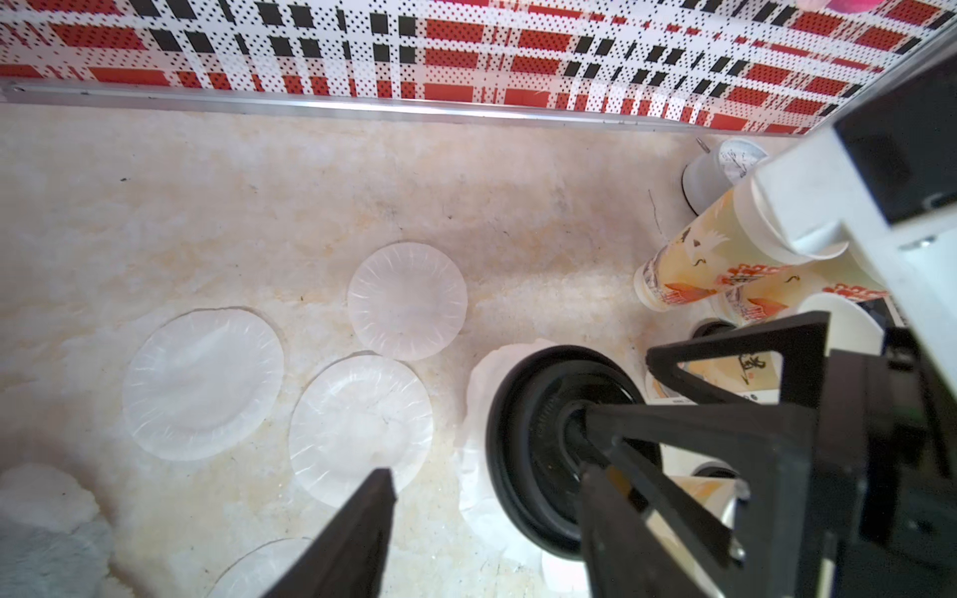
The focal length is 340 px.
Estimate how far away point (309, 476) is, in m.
0.280
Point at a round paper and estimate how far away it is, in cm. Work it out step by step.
Position in the image: (204, 376)
Edges: (172, 321), (233, 444)
Apparent size = √((233 − 172)² + (444 − 321)²) = 137 px
Actual size ≈ 11.6 cm
Depth = focal length × actual size ÷ apparent size = 340 × 11.6 ÷ 137 = 28.8 cm
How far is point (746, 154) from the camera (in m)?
0.469
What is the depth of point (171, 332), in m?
0.292
